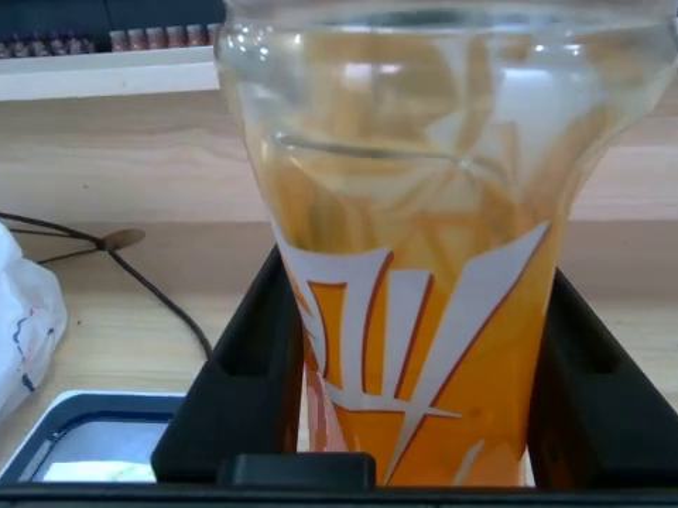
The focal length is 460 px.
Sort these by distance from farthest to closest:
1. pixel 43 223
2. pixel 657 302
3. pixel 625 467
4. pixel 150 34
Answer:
pixel 150 34, pixel 43 223, pixel 657 302, pixel 625 467

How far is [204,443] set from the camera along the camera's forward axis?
0.068 m

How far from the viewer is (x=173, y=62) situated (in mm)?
353

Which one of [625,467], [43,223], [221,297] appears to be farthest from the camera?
[43,223]

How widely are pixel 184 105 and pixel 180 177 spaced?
7.8 cm

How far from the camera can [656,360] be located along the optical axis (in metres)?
0.276

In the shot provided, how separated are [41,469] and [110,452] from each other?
0.084 feet

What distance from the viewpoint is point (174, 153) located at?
1.605 feet

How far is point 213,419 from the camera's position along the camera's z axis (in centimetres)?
7.1

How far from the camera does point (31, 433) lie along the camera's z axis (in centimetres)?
19.5

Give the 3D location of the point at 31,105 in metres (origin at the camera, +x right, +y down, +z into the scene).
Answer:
(-0.313, -0.153, 0.490)

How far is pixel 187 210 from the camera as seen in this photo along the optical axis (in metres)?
0.522

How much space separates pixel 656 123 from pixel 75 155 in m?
0.569

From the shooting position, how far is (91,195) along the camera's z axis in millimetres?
536

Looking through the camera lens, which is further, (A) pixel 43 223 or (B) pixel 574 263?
(A) pixel 43 223

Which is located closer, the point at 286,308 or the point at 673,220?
the point at 286,308

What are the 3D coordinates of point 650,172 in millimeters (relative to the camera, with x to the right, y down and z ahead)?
(280, -73, 393)

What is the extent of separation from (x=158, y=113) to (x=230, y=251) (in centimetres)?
15.7

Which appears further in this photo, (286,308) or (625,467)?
(286,308)

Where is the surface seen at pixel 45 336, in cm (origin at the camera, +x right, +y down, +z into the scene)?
(-19.7, 5.6, 32.3)

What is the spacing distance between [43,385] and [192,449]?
315mm

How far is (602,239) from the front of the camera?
15.56 inches

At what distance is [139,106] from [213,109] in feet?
0.262
